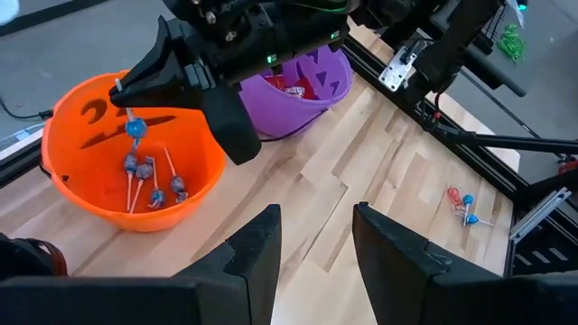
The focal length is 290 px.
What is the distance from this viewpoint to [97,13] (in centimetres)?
150.1

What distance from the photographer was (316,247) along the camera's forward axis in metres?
0.465

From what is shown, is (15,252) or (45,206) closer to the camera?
(15,252)

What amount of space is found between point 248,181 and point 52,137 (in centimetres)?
25.8

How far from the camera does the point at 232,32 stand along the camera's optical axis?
0.208m

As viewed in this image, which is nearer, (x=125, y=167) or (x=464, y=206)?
(x=125, y=167)

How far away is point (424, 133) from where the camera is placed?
0.686 metres

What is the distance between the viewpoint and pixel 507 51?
90.5cm

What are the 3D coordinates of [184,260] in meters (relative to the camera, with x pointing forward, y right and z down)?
(0.389, -0.143, 0.127)

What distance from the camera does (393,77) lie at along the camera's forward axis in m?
0.702

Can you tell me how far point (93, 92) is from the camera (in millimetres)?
319

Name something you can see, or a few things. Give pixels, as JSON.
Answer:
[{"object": "lollipop", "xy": [135, 128]}]

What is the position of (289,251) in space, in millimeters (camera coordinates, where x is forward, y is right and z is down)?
(446, -3, 131)

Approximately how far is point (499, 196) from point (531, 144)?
0.151 metres

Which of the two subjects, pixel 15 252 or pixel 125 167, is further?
pixel 125 167

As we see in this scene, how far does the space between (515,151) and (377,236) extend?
917 millimetres

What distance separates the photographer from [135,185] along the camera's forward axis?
1.315 feet

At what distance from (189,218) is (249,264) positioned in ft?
1.254
